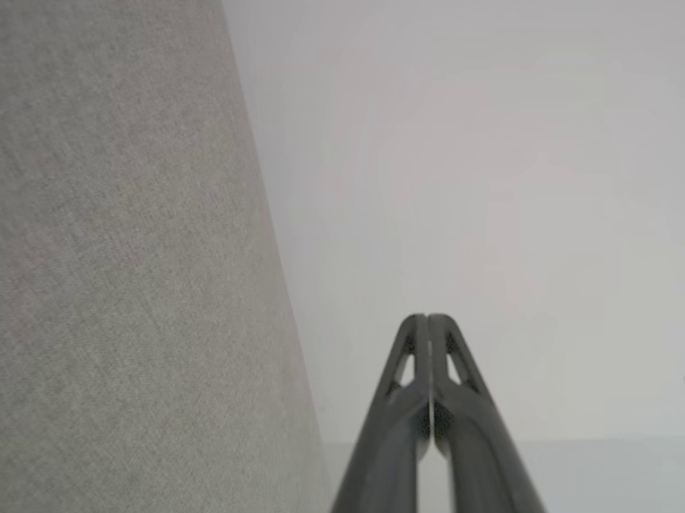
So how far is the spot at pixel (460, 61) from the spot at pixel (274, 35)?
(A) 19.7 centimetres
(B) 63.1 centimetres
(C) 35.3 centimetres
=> (A) 19.7 centimetres
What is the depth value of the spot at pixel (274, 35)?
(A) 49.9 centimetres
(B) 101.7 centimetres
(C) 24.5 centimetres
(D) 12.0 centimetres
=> (A) 49.9 centimetres
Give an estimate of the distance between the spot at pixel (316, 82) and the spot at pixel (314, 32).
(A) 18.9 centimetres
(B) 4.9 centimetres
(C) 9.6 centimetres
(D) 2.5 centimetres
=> (B) 4.9 centimetres
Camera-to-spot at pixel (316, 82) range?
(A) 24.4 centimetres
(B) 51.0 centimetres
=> (B) 51.0 centimetres
